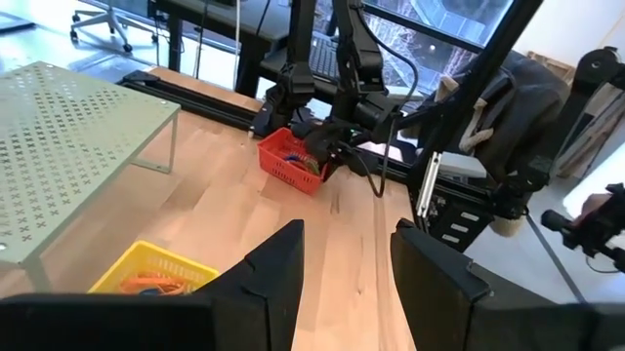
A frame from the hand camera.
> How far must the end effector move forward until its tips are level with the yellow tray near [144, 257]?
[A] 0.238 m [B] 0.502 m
[A]
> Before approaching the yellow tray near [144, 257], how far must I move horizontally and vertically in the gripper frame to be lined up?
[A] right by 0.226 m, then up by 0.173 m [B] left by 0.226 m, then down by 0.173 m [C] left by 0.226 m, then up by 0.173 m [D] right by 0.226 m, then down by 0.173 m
[B]
